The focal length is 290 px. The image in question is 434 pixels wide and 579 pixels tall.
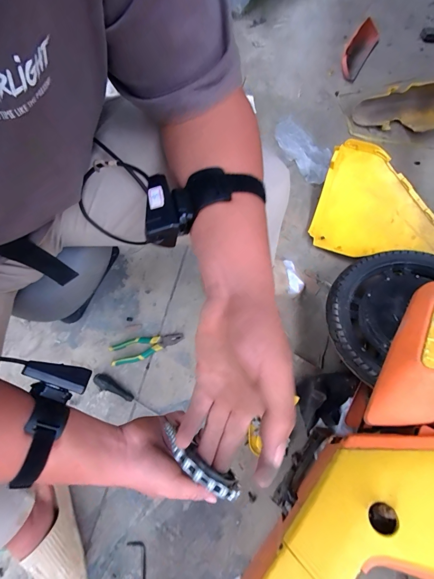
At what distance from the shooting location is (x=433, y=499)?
0.433 meters

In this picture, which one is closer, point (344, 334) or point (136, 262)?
point (344, 334)

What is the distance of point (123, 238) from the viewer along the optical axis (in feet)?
1.399

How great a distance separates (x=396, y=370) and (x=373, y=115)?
961 mm

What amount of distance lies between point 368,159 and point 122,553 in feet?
3.910

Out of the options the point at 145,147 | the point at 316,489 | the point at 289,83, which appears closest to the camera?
the point at 145,147

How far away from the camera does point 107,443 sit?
33.0 cm

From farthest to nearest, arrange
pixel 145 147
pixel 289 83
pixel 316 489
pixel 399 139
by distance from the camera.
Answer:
pixel 289 83 → pixel 399 139 → pixel 316 489 → pixel 145 147

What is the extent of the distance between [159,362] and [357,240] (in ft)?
2.236

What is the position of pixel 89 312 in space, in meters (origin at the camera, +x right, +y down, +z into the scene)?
(-0.357, 0.065, 0.810)

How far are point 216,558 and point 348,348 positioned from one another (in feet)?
1.784

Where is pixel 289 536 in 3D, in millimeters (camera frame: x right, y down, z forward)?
(116, 394, 461)

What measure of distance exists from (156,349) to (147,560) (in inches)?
17.78

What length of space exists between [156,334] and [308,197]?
0.678 meters

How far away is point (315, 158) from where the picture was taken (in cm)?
97.6

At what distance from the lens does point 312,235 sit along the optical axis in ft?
2.955

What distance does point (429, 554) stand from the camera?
40.4cm

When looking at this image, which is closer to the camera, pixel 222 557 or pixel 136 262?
pixel 222 557

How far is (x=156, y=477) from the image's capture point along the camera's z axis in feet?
1.087

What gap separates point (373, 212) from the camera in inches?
34.16

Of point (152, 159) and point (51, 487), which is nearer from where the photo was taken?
point (152, 159)

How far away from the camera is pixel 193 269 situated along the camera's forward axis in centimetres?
83.2

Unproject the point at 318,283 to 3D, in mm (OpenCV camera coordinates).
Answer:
(311, -20, 880)
